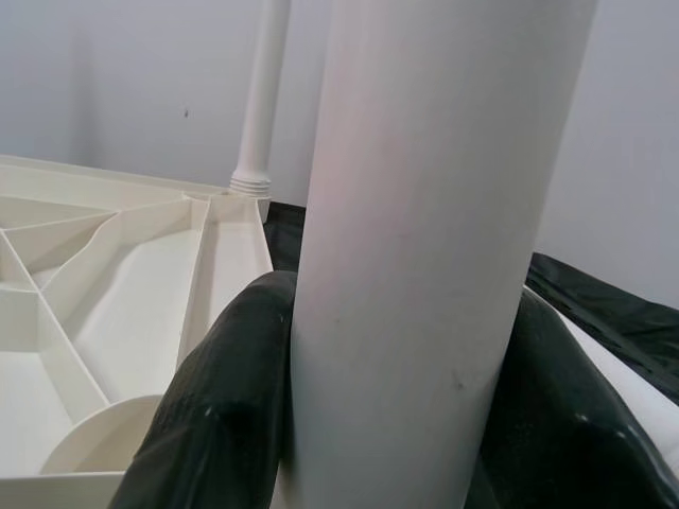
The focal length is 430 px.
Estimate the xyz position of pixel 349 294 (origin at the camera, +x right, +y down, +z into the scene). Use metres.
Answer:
(0.001, 0.006, 0.060)

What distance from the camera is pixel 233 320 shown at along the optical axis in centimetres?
6.7

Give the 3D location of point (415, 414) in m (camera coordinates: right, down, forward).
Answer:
(0.011, 0.024, 0.061)

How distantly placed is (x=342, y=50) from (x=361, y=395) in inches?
1.95

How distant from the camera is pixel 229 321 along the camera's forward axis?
2.63 inches

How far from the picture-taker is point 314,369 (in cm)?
6.4

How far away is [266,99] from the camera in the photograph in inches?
19.60

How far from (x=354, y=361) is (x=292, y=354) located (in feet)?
0.040

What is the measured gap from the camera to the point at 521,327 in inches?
2.65

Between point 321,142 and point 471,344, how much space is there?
0.121 ft

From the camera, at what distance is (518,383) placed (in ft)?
0.207

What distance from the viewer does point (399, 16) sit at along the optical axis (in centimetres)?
5.5

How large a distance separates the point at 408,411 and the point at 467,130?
4.0 centimetres

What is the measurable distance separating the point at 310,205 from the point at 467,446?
1.80 inches

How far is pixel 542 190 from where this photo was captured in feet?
0.204

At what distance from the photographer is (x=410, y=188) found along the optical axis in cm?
5.6

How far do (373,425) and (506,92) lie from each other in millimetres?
50

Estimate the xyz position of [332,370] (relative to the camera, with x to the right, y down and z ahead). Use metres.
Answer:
(-0.001, 0.018, 0.062)
